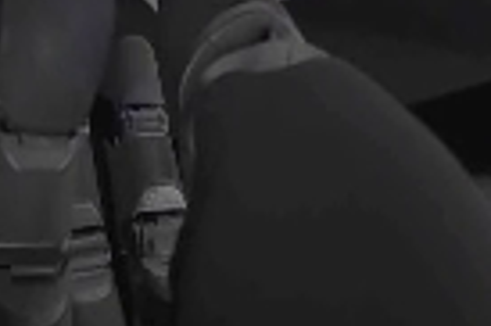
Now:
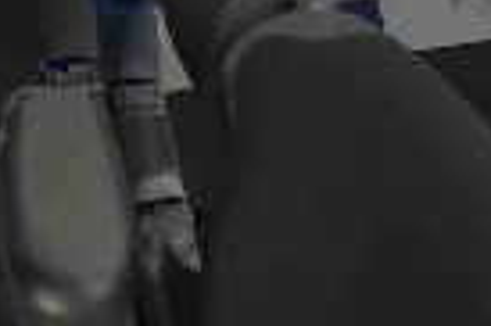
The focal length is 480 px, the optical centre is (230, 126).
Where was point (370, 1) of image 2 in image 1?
out of view
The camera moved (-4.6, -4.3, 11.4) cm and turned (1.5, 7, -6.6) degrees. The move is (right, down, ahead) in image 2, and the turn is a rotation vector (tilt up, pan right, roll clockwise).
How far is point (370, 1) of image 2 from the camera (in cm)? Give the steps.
Same point in image 1: out of view, so can't triangulate
Depth by eye ≈ 21.0 cm
